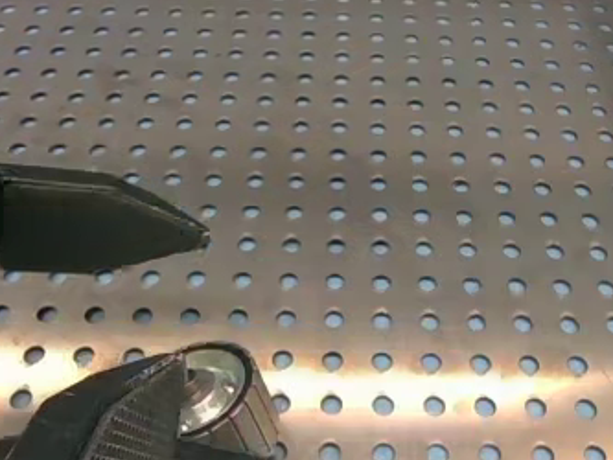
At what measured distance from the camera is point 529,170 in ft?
1.049

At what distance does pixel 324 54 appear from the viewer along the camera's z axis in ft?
1.232

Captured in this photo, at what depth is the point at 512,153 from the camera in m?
0.327

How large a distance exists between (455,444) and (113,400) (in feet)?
0.582

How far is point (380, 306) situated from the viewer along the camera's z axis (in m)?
0.271

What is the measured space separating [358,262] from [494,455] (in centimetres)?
9.1

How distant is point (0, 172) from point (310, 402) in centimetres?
12.5

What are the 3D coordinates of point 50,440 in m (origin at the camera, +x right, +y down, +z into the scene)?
(-0.026, 0.021, 0.073)

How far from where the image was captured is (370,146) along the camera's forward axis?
32.9 centimetres

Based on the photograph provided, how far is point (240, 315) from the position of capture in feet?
0.893

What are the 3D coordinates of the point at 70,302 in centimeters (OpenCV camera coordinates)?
(-8.7, 2.7, 27.3)

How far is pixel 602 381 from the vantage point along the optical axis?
0.249 meters

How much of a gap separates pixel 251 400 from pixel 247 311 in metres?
0.068

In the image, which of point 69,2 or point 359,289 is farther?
point 69,2

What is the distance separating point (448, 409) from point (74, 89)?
0.234m

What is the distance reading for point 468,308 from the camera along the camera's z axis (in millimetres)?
271

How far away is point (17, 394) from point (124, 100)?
0.509ft

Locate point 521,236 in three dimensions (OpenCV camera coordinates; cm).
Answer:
(8.8, 0.3, 29.5)

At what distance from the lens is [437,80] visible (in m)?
0.361

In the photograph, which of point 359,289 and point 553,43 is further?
point 553,43

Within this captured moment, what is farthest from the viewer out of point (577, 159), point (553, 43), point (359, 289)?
point (553, 43)

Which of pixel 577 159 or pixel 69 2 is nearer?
pixel 577 159

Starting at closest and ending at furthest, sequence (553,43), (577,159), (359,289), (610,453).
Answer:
(610,453), (359,289), (577,159), (553,43)
